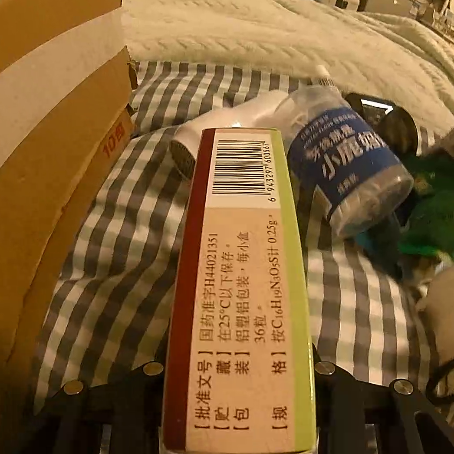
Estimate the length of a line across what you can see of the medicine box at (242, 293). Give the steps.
Real size ≈ 4.0 cm
Opposite edges: (175, 295), (306, 292)
Size in pixels = √((306 − 175)² + (295 − 292)²) = 131 px
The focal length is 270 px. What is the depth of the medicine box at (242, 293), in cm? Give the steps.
Depth = focal length × real size / size in pixels = 270 × 4.0 / 131 = 8.2 cm
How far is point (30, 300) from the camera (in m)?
0.100
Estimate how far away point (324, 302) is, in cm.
12.8
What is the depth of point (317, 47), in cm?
22.5
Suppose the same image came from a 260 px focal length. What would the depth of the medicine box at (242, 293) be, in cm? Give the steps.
Depth = focal length × real size / size in pixels = 260 × 4.0 / 131 = 7.9 cm
